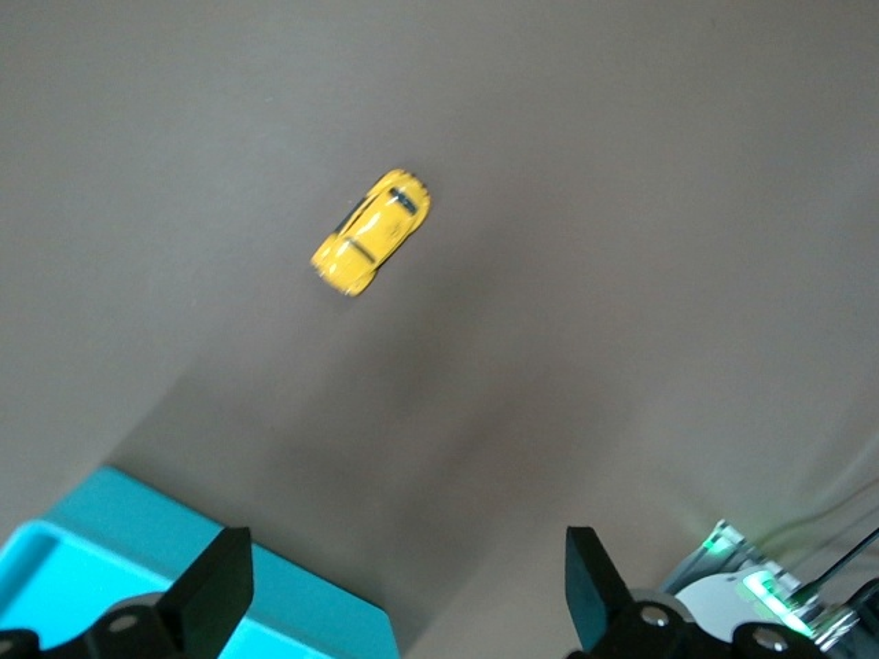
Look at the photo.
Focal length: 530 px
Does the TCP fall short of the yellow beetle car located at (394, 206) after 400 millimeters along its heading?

Nope

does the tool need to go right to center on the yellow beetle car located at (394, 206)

Nope

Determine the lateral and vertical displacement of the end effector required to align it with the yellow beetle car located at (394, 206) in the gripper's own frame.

Left by 25 millimeters, then up by 135 millimeters

